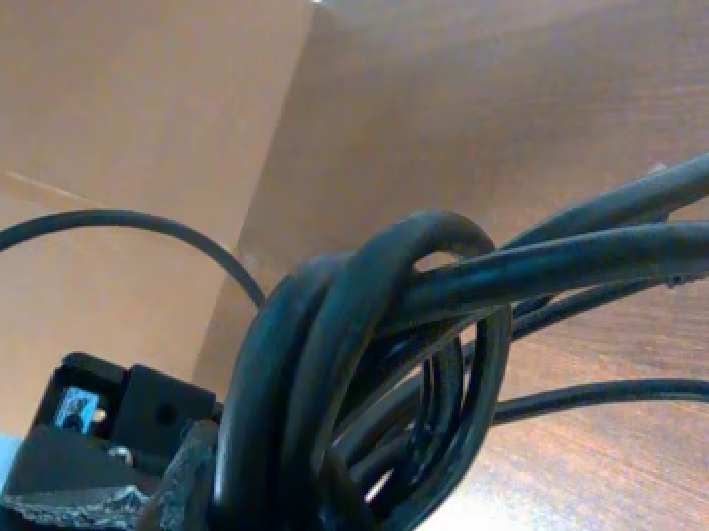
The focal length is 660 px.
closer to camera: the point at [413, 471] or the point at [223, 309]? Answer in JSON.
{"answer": "point at [413, 471]"}
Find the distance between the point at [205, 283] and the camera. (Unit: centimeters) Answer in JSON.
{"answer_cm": 96.7}
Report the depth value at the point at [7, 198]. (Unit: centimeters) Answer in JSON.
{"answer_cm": 79.8}
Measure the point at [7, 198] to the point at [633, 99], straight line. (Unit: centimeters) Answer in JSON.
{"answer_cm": 71.8}
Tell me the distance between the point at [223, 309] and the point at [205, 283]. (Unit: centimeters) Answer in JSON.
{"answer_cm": 5.0}
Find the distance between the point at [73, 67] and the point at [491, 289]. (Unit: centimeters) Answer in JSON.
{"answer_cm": 87.9}
